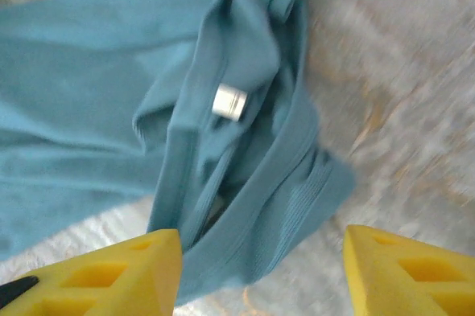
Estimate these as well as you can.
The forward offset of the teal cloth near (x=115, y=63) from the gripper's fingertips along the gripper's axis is 16.5 cm.
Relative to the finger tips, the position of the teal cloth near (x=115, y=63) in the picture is higher.
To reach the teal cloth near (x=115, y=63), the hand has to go left.
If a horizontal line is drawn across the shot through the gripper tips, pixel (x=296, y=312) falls below it.
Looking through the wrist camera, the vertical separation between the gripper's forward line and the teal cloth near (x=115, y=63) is 1.2 cm up.
